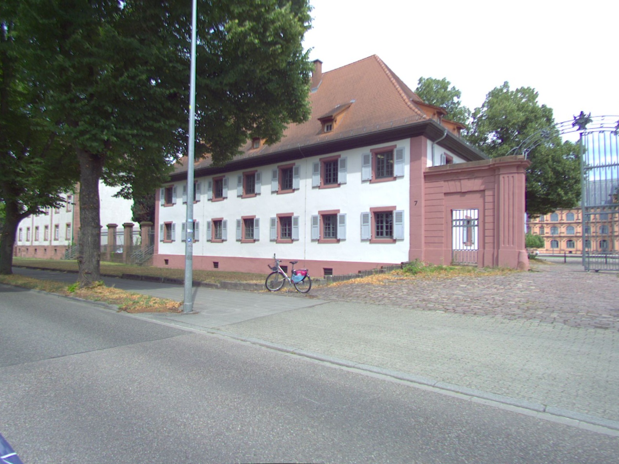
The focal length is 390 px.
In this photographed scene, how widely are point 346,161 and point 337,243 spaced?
4.25 m

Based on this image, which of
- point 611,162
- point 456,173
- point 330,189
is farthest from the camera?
point 330,189

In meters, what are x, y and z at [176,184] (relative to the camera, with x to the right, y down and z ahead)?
(-10.74, -3.71, 30.40)

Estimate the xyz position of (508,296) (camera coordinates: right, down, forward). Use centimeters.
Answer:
(494, 156, 998)

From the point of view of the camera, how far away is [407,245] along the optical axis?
60.4 feet

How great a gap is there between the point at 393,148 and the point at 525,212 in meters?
6.34

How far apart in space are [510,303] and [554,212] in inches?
1083

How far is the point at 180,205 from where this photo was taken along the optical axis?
29918 mm

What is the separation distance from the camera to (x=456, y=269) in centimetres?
1660

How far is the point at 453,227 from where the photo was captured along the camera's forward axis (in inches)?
698

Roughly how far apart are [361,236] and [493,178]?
6.42m

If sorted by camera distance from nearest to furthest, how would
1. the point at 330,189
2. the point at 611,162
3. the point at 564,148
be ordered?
1. the point at 611,162
2. the point at 330,189
3. the point at 564,148

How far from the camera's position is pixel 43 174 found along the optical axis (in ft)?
58.9

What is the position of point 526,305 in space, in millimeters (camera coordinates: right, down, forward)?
(4710, 1557, 8757)

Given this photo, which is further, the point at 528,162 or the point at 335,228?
the point at 335,228

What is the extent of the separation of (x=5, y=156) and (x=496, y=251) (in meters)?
22.6

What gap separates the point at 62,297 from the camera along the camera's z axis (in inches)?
414

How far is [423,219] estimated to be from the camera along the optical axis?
18.0 meters

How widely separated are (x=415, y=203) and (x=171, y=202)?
20.3 metres

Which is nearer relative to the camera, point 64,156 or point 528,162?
point 528,162

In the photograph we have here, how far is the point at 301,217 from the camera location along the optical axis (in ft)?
73.2

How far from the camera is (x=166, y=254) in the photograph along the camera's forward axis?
30859 mm

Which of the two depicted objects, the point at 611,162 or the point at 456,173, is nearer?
the point at 611,162
